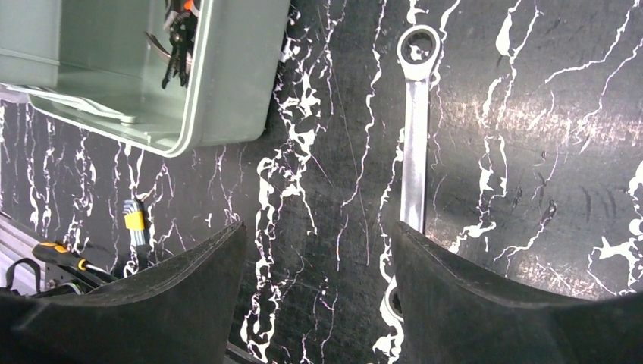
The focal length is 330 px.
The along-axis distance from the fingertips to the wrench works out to 5.7 inches.
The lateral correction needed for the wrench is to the right.
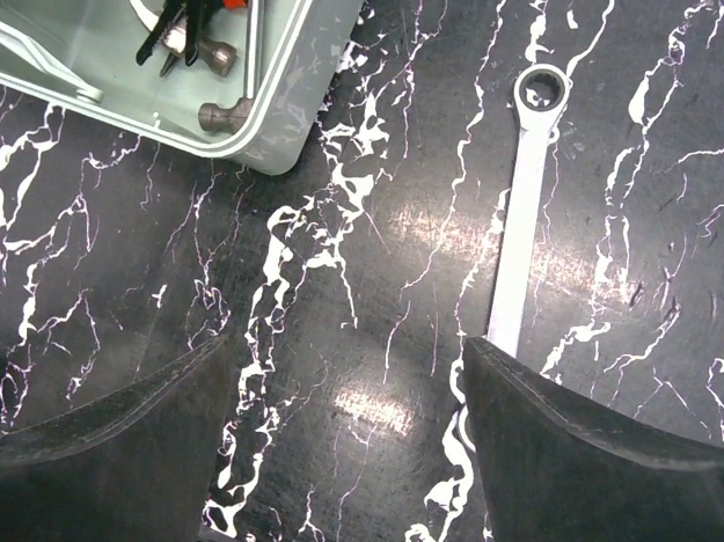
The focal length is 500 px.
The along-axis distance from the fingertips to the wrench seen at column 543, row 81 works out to 8.0 inches.
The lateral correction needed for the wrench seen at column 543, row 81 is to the right.
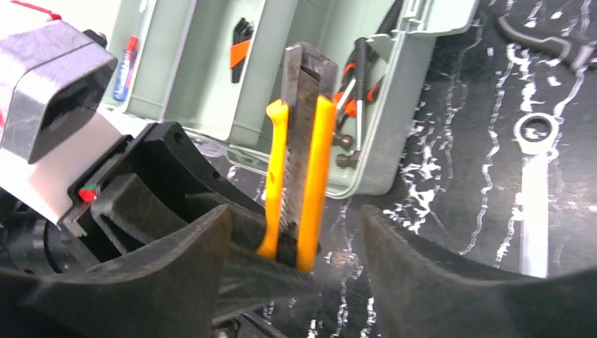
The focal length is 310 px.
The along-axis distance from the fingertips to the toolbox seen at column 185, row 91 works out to 11.5 inches.
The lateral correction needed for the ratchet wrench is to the right.
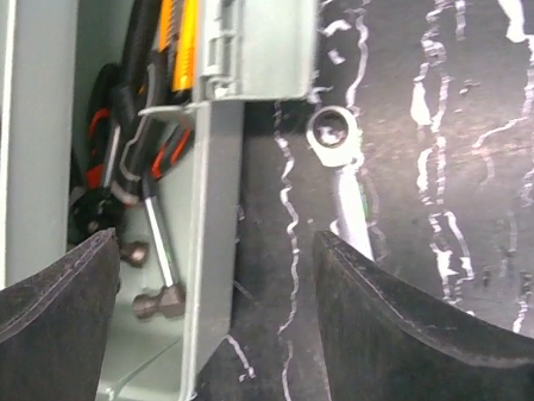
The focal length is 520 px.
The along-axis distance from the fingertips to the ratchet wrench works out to 6.5 inches.
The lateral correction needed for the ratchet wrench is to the right.
